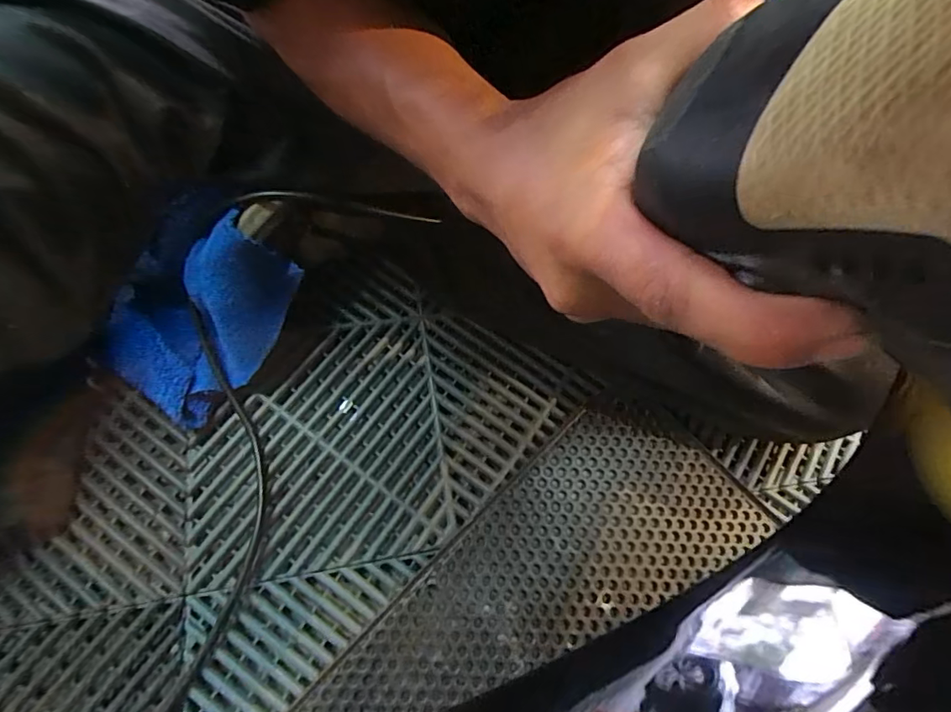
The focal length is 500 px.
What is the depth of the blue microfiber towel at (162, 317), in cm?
38.5
